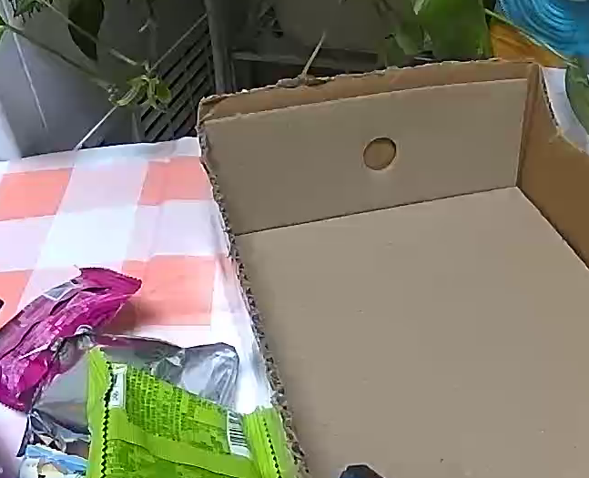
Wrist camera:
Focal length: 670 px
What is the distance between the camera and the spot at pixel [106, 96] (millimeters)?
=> 577 millimeters
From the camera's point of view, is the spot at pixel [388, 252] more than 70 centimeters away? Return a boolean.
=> false
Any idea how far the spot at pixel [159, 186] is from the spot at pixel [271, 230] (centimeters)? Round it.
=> 11 centimeters
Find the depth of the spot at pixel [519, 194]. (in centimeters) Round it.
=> 39 centimeters
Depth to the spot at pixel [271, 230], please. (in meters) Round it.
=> 0.36 meters
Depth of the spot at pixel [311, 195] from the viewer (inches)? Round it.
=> 14 inches
